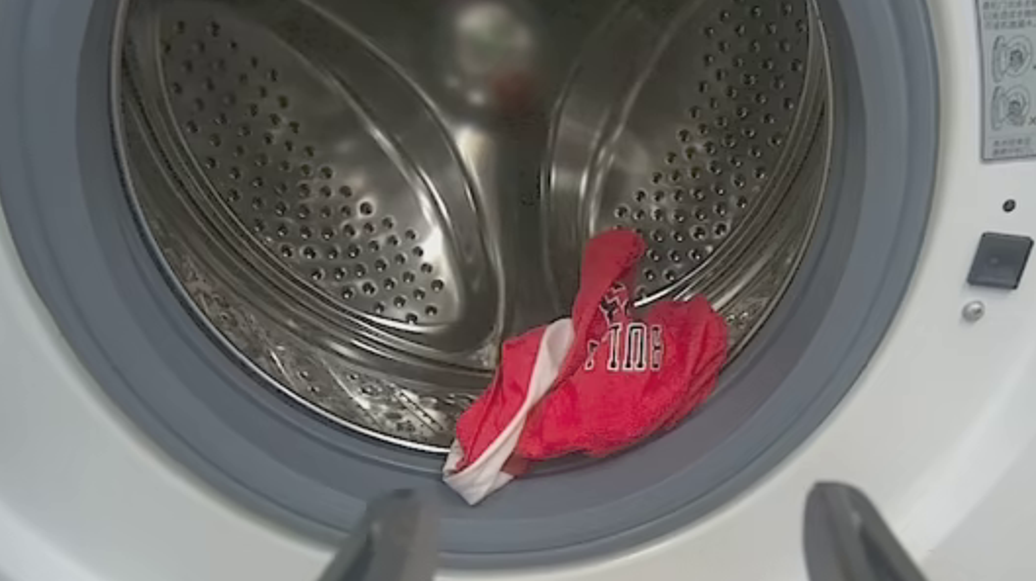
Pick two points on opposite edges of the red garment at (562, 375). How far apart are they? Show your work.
True size: about 7.7 cm
Edges: (516, 338), (641, 439)
Size in the image = sqrt((641 - 516)^2 + (439 - 338)^2) = 161 px
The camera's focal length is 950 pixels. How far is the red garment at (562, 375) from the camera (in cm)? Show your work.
Depth = focal length * true size / size in the image = 950 * 7.7 / 161 = 45.4 cm
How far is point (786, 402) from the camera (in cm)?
40.2
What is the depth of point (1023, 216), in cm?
37.1
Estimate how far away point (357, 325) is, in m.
0.747
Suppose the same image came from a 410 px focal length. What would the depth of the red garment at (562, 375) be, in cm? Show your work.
Depth = focal length * true size / size in the image = 410 * 7.7 / 161 = 19.6 cm
